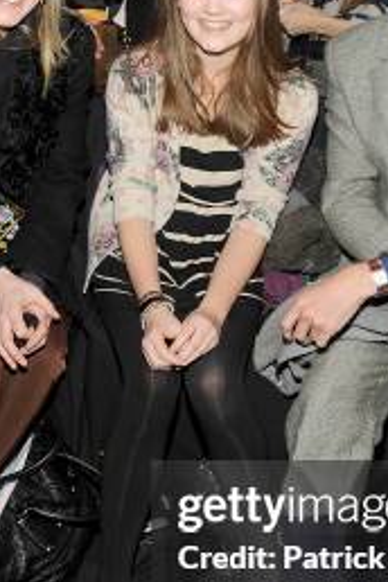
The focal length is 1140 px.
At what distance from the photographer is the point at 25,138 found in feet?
8.21

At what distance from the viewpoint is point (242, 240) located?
2415mm

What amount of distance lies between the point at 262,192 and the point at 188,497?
0.70 m

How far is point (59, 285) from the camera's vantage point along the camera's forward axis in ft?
8.08

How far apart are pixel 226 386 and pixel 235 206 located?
16.7 inches

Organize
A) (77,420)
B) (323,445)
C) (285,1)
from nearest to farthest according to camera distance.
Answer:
1. (323,445)
2. (77,420)
3. (285,1)

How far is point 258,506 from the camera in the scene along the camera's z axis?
2417 millimetres

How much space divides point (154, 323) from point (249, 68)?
594 millimetres

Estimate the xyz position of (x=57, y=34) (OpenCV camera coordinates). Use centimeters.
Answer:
(-29, -55, 249)

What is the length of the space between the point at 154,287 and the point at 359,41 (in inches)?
26.5

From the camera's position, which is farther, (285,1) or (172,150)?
(285,1)

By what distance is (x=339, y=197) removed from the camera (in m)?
2.42

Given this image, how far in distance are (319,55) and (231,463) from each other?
139 cm

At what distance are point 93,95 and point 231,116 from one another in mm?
559

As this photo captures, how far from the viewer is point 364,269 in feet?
7.44

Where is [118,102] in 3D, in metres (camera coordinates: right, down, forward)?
(-0.16, -0.40, 2.47)

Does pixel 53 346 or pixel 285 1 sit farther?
pixel 285 1

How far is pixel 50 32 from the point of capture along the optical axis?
97.6 inches

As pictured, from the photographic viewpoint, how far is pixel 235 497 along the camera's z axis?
7.86 ft

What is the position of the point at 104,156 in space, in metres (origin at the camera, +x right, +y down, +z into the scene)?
(-0.22, -0.33, 2.79)

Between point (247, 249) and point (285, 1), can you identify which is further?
point (285, 1)

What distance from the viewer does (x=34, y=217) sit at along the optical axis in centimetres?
247

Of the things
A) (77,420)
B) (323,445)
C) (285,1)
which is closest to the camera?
(323,445)
